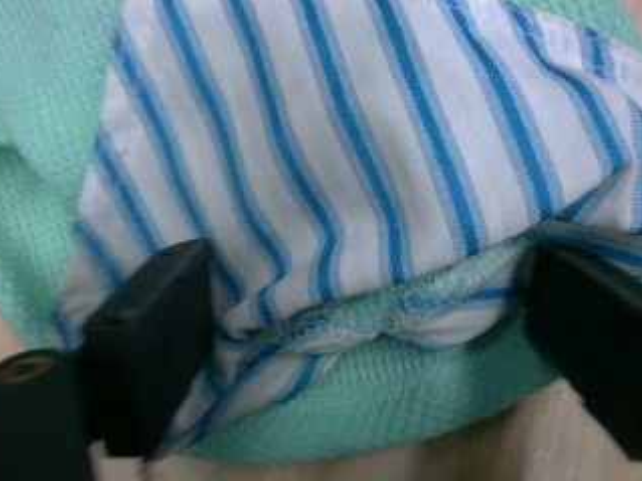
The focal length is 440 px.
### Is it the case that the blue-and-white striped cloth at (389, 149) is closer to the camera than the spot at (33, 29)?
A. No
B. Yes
B

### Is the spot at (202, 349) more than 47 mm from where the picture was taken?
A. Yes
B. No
A

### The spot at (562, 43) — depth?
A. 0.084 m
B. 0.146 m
A

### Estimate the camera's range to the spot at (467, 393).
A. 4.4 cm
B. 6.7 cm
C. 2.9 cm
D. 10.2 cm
D

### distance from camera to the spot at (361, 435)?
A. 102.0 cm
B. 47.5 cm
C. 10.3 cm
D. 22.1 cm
C

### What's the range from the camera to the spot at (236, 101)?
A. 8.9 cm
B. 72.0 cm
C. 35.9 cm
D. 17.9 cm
A

